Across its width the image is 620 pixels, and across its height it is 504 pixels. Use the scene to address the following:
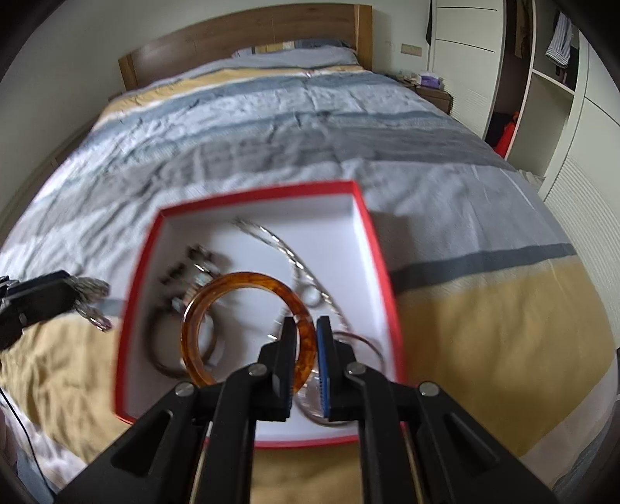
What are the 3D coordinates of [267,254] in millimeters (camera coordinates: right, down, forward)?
(-36, -6, 215)

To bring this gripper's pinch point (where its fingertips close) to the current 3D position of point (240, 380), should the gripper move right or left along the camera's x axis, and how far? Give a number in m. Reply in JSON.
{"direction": "left", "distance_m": 0.023}

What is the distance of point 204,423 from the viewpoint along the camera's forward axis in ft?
0.20

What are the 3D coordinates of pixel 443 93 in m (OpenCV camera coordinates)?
(0.902, -1.098, 1.078)

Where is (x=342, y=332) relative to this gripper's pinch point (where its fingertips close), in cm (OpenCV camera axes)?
(2.5, 1.7, 4.1)

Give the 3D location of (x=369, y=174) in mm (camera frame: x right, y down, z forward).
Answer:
(80, -110, 283)

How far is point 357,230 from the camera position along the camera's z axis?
21.9 cm

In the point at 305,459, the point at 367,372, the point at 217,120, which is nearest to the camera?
the point at 367,372

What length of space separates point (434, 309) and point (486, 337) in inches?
2.19

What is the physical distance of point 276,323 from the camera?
17.9 centimetres

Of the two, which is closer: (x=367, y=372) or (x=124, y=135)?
(x=367, y=372)

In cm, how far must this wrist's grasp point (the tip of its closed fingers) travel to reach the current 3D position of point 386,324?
5.8

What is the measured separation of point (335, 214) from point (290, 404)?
0.629 ft

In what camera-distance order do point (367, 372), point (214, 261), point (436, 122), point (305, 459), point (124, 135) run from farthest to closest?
point (124, 135) > point (436, 122) > point (214, 261) > point (305, 459) > point (367, 372)

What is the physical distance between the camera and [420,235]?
8.42 inches

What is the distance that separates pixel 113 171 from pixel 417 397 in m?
0.65

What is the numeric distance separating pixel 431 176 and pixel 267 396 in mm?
323

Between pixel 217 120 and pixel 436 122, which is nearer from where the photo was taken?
pixel 436 122

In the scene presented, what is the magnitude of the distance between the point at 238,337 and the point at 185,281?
0.258ft

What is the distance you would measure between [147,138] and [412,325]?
2.466 ft

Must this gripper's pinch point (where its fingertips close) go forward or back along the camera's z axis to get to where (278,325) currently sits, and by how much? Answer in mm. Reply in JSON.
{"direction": "forward", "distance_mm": 49}

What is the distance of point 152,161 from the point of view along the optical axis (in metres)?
0.39

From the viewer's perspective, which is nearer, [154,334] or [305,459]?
[305,459]

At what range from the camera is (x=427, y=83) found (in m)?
1.12

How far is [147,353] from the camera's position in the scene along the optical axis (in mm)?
160

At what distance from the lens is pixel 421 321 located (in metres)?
0.16

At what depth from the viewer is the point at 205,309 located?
0.13 meters
